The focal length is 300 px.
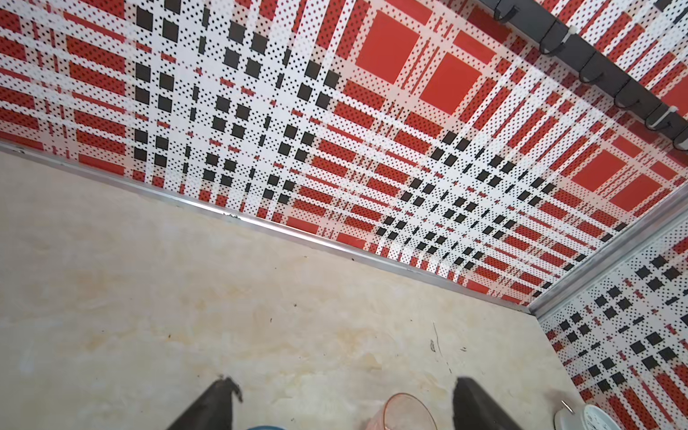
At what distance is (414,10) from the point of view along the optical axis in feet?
1.358

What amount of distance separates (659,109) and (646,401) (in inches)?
20.89

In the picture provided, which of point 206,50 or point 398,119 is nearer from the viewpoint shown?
point 206,50

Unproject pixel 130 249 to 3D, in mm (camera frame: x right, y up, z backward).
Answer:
(-302, -46, -420)

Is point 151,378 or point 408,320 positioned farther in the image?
point 408,320

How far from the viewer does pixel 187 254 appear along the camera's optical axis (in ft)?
1.493

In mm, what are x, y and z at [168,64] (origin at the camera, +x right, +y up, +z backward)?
(-249, 200, -432)

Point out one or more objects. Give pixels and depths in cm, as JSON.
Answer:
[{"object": "table", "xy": [94, 284], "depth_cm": 36.7}]

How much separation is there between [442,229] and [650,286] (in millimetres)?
447

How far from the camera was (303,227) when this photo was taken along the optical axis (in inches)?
25.55

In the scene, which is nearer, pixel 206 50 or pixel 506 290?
pixel 206 50

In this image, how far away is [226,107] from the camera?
0.478 metres

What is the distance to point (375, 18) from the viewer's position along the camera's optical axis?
1.364 feet

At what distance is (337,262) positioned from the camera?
0.589 m

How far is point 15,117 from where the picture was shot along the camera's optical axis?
0.452 m

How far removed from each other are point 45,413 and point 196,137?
37.6 centimetres

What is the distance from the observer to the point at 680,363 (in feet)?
1.864

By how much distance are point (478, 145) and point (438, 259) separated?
28.7 cm
